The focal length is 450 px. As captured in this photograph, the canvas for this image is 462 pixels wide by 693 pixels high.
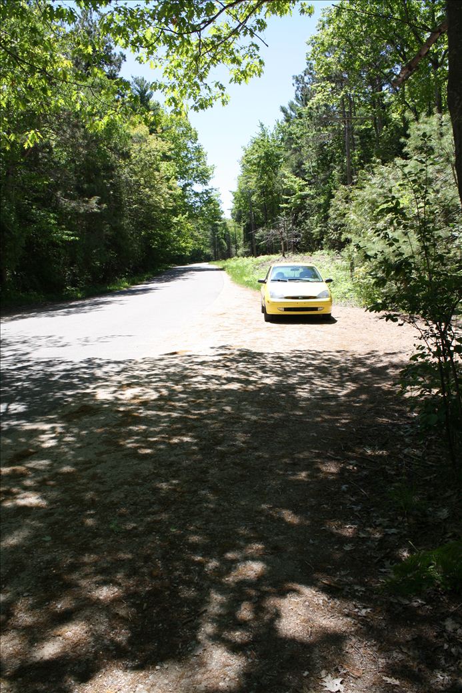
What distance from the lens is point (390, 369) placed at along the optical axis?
7359 millimetres

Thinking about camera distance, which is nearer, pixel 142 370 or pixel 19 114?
pixel 142 370

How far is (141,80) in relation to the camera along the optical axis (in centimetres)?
5403

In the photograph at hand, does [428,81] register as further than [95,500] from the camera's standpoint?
Yes

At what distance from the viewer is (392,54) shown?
2489cm

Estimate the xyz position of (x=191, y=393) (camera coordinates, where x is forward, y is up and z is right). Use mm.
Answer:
(6559, -678, -577)

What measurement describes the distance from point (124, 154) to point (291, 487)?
3108 cm

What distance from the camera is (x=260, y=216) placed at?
6575cm

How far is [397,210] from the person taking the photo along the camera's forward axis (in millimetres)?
3777

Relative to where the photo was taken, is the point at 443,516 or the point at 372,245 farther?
the point at 372,245

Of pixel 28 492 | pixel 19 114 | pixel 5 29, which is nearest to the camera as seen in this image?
pixel 28 492

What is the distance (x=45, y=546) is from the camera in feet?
10.7

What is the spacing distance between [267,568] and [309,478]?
1257mm

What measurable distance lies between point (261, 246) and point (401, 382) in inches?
2395

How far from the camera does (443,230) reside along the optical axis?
365 inches

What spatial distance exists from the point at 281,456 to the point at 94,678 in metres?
2.63

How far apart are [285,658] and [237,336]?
8782mm

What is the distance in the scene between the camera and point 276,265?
1422cm

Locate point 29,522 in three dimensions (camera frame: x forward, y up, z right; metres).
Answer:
(3.58, -1.38, -1.59)

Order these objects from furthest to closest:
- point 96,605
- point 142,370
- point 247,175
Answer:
1. point 247,175
2. point 142,370
3. point 96,605

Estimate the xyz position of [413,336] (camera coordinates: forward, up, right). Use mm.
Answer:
(9766, 222, 3921)

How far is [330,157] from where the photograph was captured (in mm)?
42469

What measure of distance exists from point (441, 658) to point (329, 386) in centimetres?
465
